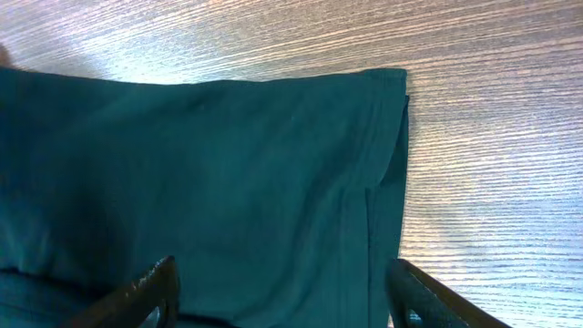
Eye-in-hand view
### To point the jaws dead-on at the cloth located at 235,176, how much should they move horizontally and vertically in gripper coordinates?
left by 4.1cm / down by 3.0cm

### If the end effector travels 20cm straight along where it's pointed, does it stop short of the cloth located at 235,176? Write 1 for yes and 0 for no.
0

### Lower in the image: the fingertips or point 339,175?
the fingertips

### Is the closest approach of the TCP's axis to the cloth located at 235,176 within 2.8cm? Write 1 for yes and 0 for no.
0

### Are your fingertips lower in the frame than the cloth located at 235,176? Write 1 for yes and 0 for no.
1

